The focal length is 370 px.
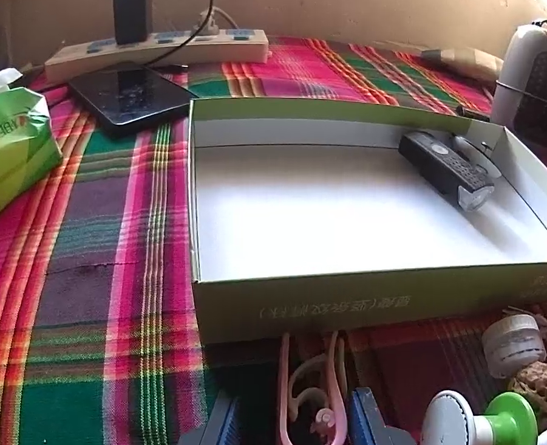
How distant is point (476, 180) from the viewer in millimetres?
206

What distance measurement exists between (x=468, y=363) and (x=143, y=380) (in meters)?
0.13

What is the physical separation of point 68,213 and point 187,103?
0.429 ft

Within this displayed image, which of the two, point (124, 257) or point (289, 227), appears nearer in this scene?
point (124, 257)

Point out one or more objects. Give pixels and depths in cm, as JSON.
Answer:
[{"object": "pink clip", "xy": [312, 420], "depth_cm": 11.5}, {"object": "green-and-white roller", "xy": [491, 440], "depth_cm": 8.8}]

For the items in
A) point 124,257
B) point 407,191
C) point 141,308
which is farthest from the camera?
point 407,191

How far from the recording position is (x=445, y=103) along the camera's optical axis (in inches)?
15.19

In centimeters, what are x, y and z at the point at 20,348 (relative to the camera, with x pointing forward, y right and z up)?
(12.6, -10.9, -4.6)

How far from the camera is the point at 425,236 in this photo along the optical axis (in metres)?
0.19

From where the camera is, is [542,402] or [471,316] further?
[471,316]

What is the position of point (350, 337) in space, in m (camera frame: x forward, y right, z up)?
(0.142, 0.031, -0.045)

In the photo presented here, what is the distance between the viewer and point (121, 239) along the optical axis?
176 millimetres

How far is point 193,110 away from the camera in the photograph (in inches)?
8.62

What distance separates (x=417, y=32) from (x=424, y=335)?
0.59 m

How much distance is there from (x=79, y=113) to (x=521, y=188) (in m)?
0.36

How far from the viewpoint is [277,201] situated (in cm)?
20.2

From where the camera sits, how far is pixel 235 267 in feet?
0.54

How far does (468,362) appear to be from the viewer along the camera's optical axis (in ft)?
0.45
